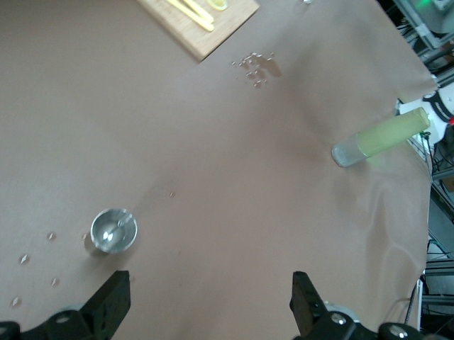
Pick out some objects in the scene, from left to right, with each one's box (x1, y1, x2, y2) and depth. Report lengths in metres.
- wooden cutting board: [137, 0, 259, 61], 0.613 m
- green bottle: [332, 108, 430, 167], 0.640 m

